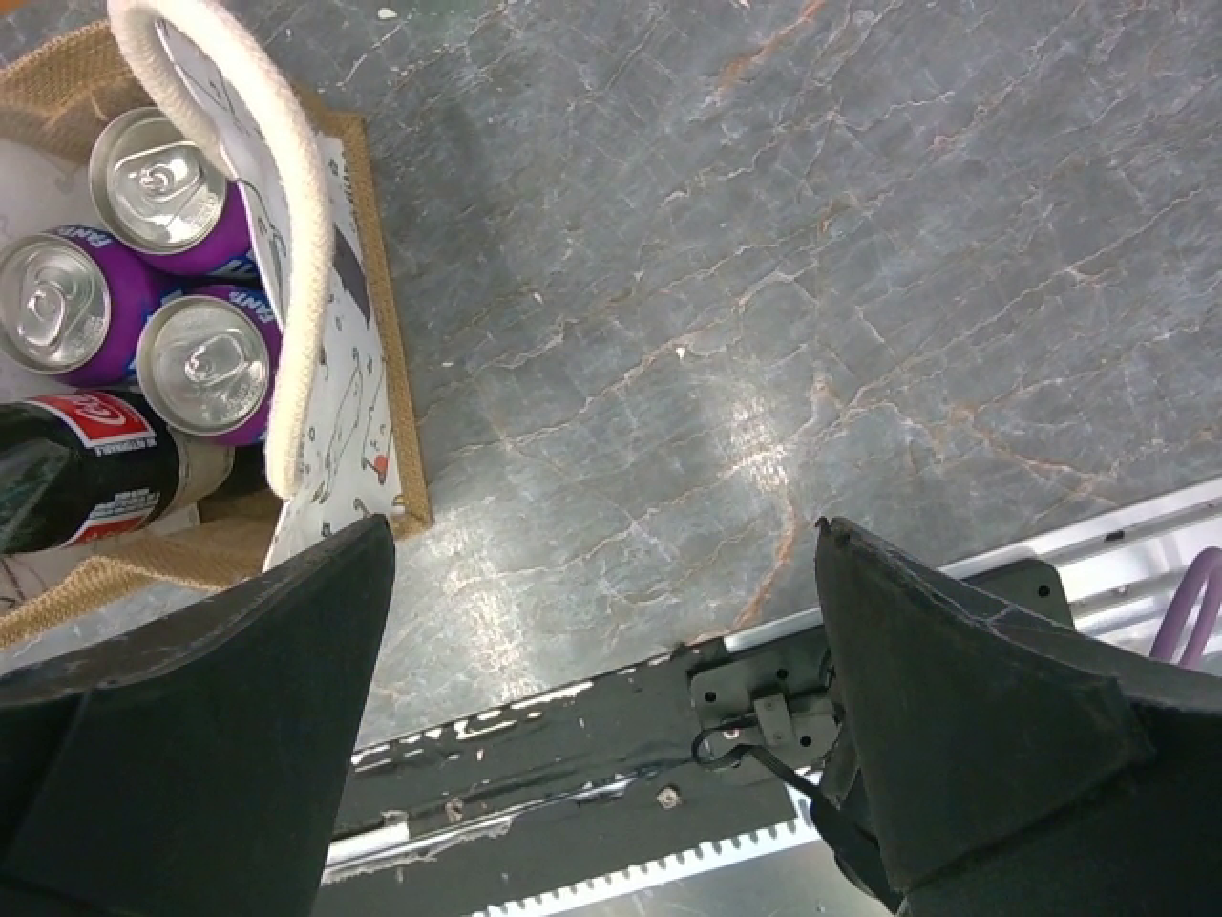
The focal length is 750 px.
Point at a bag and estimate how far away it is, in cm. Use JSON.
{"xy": [180, 56], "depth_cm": 21.4}
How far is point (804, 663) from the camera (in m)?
0.39
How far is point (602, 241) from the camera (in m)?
0.38
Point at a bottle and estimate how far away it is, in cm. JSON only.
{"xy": [96, 467], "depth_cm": 26.6}
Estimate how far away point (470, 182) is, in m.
0.38
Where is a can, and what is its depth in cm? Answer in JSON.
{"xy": [163, 199], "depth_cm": 28.0}
